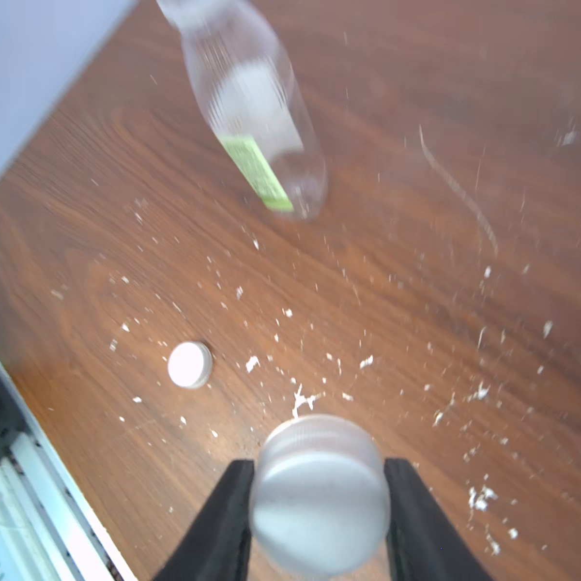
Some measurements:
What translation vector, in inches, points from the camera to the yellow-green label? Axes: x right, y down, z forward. (-1.8, -3.8, 9.3)
